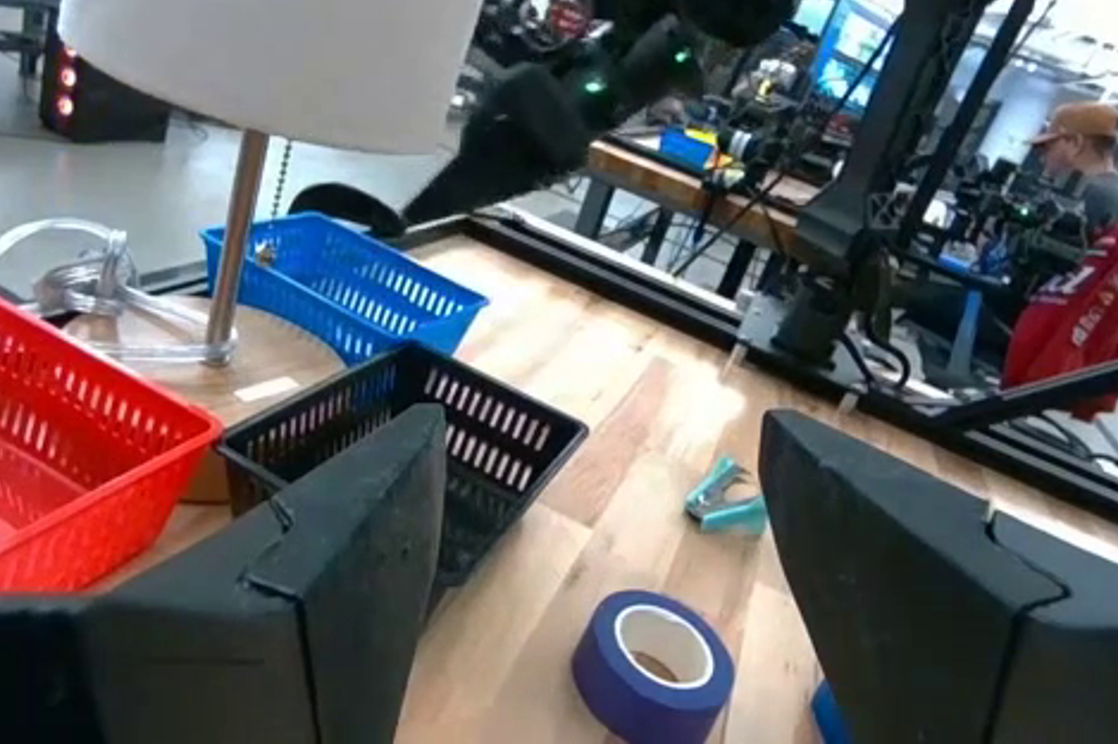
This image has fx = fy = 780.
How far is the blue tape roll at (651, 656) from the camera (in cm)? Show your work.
Actual size ≈ 6.0 cm
Opposite edges: (583, 637), (721, 706)
Size in the image = √((721 − 583)² + (706 − 637)²) = 154 px
Distance from the camera = focal length × actual size / size in the image = 780 × 6.0 / 154 = 30.4 cm
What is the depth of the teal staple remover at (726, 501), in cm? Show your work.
Actual size ≈ 4.8 cm
Opposite edges: (702, 480), (761, 531)
Size in the image = √((761 − 702)² + (531 − 480)²) = 78 px
Distance from the camera = focal length × actual size / size in the image = 780 × 4.8 / 78 = 48.0 cm
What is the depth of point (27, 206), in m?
2.58
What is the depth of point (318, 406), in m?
0.36
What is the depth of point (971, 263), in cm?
241.7
